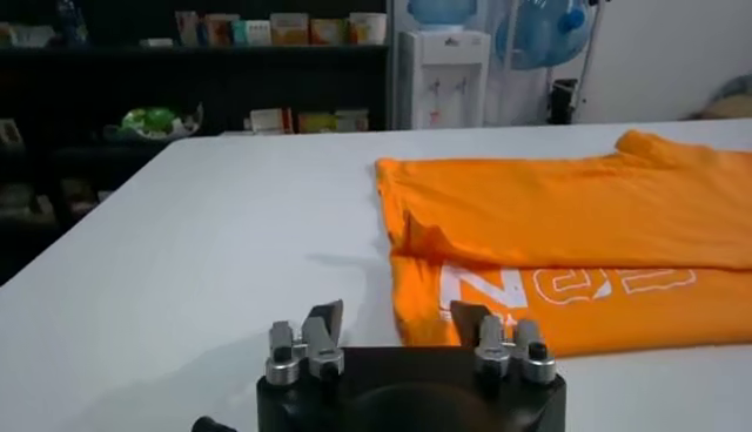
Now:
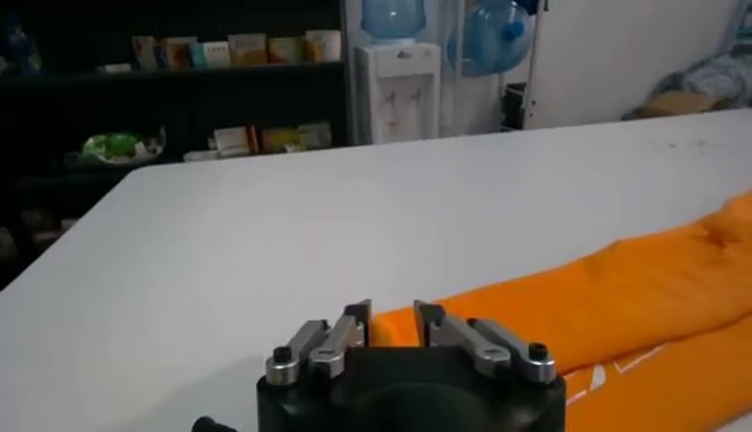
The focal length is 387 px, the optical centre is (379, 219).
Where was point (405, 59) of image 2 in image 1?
[453, 46]
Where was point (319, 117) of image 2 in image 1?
[356, 104]
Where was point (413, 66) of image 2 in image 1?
[460, 54]
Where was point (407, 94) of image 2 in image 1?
[451, 84]
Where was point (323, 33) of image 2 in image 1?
[368, 16]
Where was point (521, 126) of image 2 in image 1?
[569, 123]
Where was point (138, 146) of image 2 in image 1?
[175, 122]
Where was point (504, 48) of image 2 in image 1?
[559, 40]
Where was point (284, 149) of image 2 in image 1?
[321, 132]
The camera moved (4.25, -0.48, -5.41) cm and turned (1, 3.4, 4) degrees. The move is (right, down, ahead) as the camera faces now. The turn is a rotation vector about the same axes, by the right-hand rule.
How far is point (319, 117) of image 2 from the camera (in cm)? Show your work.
Match in image 1: (356, 104)
Lens distortion: small
With the camera's turn undone = (356, 104) rotated by (-1, -3.4, -4) degrees = (325, 113)
Shift in x = 325 - 319 = 6 px, too small to triangulate
Estimated depth: about 184.6 cm
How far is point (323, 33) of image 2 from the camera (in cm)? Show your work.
Match in image 1: (368, 16)
Lens distortion: small
With the camera's turn undone = (368, 16) rotated by (-1, -3.4, -4) degrees = (331, 26)
Shift in x = 331 - 323 = 8 px, too small to triangulate
Estimated depth: about 153.9 cm
